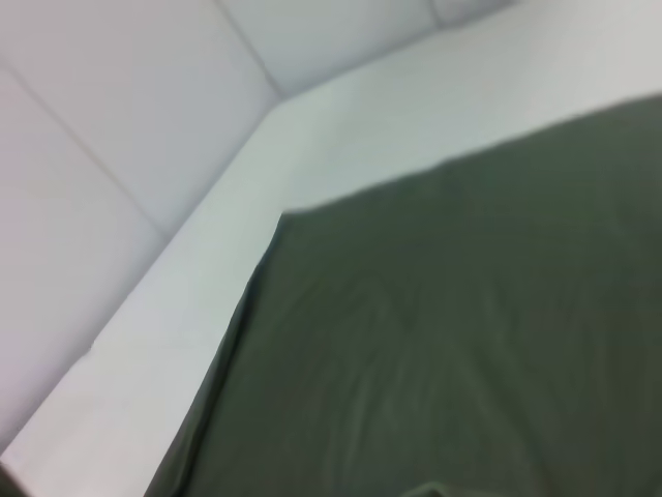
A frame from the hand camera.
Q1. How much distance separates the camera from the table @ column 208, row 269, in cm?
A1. Close to 85.5 centimeters.

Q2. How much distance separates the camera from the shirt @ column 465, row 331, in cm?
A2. Close to 47.1 centimeters.

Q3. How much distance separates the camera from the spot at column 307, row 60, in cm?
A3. Close to 111.5 centimeters.

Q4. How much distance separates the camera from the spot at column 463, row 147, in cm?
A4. Close to 67.2 centimeters.

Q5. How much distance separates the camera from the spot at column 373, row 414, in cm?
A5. Close to 46.5 centimeters.

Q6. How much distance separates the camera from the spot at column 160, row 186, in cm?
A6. Close to 104.4 centimeters.

